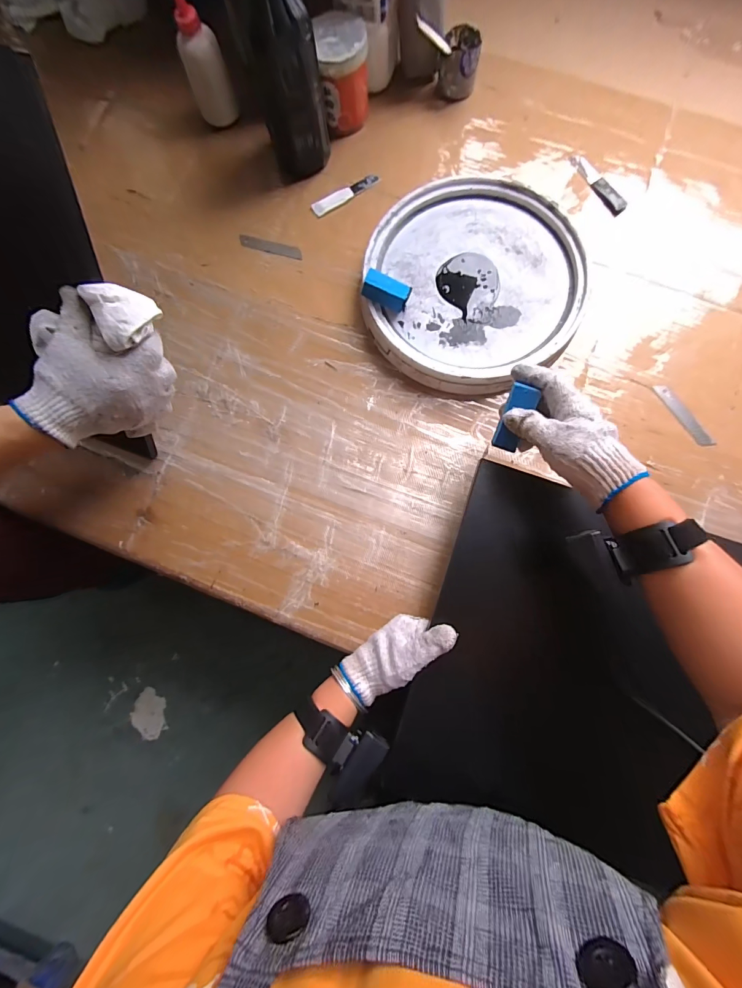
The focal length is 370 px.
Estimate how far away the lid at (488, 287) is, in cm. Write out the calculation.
Opposite edges: (362, 279), (588, 279)
Physical span ≈ 30.4 cm
Span in pixels = 588 − 362 = 226 px
Distance = focal length × physical span ÷ span in pixels = 370 × 30.4 ÷ 226 = 49.8 cm
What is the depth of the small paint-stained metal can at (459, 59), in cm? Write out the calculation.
Opposite edges: (466, 23), (450, 102)
Physical span ≈ 11.9 cm
Span in pixels = √((466 − 450)² + (102 − 23)²) = 81 px
Distance = focal length × physical span ÷ span in pixels = 370 × 11.9 ÷ 81 = 54.4 cm
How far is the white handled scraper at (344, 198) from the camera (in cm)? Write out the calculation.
Opposite edges: (313, 213), (378, 176)
Physical span ≈ 11.0 cm
Span in pixels = √((378 − 313)² + (213 − 176)²) = 75 px
Distance = focal length × physical span ÷ span in pixels = 370 × 11.0 ÷ 75 = 54.3 cm
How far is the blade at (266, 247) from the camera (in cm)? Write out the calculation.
Opposite edges: (239, 239), (301, 255)
Physical span ≈ 9.4 cm
Span in pixels = √((301 − 239)² + (255 − 239)²) = 64 px
Distance = focal length × physical span ÷ span in pixels = 370 × 9.4 ÷ 64 = 54.3 cm
